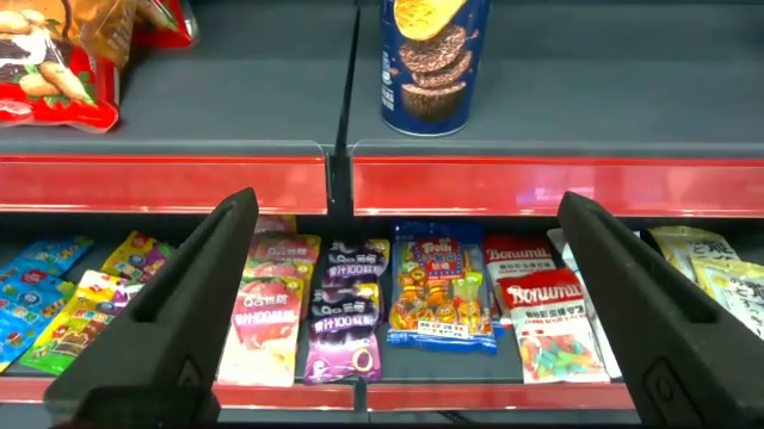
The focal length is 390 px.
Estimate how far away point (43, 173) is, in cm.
27.0
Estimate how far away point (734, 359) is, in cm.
7.0
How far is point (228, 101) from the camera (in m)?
0.306
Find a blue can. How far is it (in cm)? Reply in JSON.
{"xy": [433, 29], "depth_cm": 22.1}
